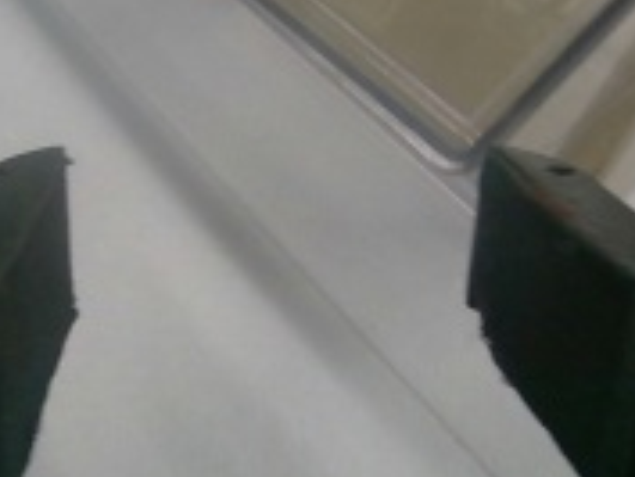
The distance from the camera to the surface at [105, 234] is 8.7 in.
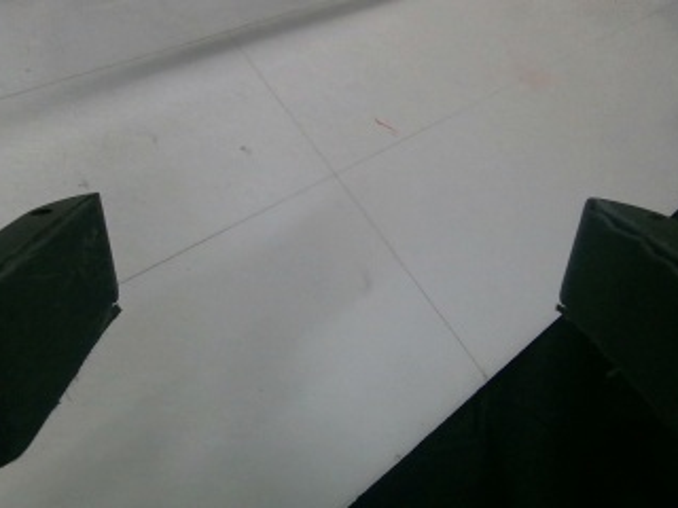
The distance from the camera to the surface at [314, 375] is 6.6 in.
